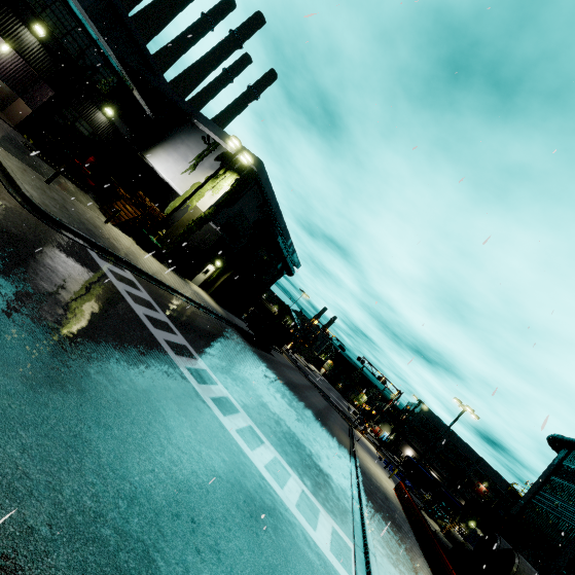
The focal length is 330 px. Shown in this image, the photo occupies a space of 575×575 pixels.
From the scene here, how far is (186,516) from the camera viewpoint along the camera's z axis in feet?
19.0

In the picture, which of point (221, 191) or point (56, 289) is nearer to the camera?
point (56, 289)

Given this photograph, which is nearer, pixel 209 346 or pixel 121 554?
pixel 121 554

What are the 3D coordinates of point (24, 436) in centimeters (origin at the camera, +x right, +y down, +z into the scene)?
(-353, 199, 441)

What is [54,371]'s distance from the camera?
232 inches

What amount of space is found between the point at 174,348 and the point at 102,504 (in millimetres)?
8008

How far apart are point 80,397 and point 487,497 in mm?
97069

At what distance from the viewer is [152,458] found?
6.27 meters

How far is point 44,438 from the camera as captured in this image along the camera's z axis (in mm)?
4654

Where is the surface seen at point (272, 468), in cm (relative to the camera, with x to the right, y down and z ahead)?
(-52, 584, 1081)

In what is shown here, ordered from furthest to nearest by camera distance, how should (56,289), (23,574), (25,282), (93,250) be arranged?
(93,250), (56,289), (25,282), (23,574)

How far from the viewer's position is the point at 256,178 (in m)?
26.0

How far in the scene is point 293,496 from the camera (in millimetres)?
10445

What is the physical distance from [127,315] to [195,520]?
7183mm

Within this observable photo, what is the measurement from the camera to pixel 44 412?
5.01 metres

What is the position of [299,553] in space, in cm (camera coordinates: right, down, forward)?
(28, 628, 795)

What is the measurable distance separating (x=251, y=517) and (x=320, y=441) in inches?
582

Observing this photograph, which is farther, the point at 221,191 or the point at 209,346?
the point at 221,191

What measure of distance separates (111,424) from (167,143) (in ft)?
88.4

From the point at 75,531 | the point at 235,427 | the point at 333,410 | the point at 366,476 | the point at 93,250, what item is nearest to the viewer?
the point at 75,531

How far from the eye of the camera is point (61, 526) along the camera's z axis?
3911mm

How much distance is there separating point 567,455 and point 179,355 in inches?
1458

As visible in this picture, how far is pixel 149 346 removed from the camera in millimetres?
10547
